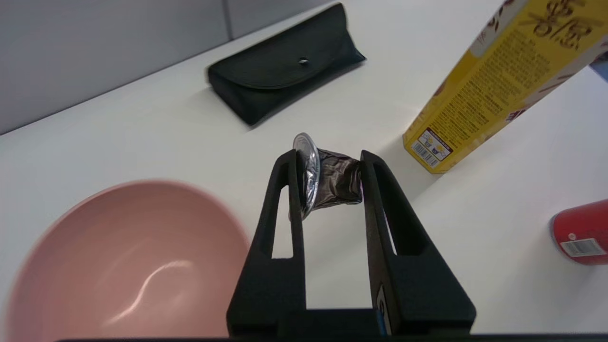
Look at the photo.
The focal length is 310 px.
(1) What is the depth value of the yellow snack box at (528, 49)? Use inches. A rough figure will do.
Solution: Roughly 7 inches.
